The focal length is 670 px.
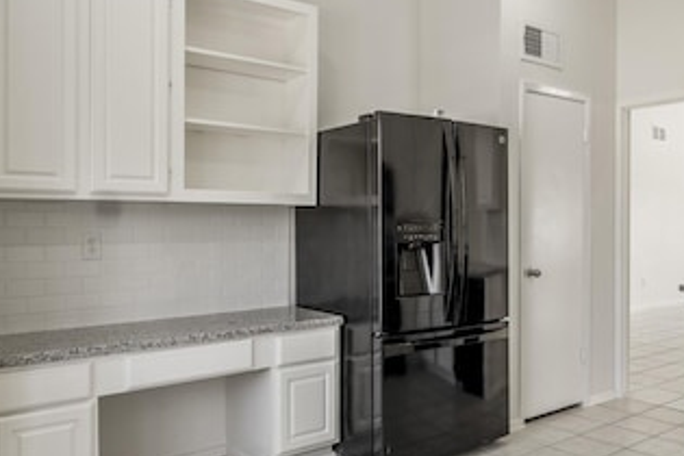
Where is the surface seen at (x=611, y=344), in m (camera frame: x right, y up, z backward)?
(2.01, -0.86, -4.78)

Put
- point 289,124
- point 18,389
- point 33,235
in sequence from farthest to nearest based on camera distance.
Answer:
point 289,124
point 33,235
point 18,389

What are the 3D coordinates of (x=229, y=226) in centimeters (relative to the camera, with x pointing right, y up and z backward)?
(-60, 0, -380)

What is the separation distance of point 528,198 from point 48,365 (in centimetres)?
288

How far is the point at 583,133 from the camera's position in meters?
4.54

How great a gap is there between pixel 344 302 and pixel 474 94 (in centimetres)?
162

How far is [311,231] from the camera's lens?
3841mm

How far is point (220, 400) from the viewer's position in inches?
150

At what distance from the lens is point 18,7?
2899 millimetres

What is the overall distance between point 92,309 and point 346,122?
1.83m

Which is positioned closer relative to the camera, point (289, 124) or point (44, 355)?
point (44, 355)

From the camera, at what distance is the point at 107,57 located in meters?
3.09

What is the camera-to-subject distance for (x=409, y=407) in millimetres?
3460

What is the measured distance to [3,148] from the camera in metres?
2.86

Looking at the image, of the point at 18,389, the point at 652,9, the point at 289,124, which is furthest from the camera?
the point at 652,9

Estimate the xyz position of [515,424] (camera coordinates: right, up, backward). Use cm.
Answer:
(111, -124, -411)

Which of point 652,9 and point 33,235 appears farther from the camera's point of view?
point 652,9

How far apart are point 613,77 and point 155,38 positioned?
327cm

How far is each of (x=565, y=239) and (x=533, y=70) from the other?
1165mm

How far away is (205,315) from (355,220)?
0.97 m

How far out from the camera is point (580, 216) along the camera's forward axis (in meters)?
4.55

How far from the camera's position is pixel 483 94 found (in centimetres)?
414

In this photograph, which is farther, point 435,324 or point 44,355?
point 435,324
